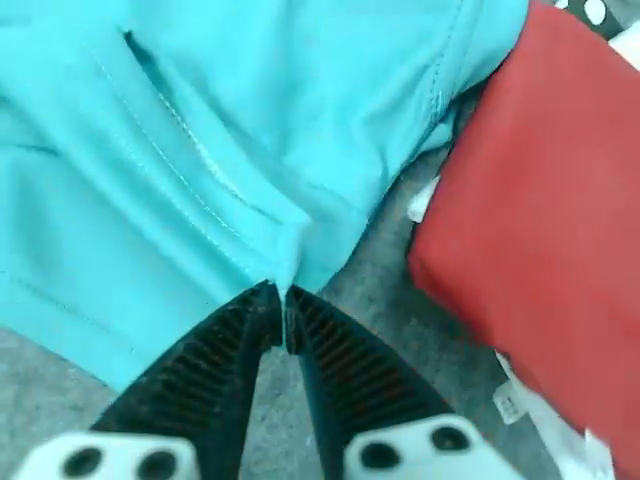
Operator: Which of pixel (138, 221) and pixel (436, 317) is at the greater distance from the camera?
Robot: Probably pixel (436, 317).
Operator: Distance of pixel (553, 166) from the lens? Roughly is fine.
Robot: 6 inches from the camera.
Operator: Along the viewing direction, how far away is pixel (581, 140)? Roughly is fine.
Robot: Depth: 6 inches.
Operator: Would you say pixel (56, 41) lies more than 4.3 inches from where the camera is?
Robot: yes
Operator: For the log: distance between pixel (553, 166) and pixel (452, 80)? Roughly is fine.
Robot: It comes to 2 inches.
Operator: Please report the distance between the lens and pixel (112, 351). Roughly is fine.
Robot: Somewhere near 7 inches.
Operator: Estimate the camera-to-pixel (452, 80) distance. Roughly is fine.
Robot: 6 inches, roughly.
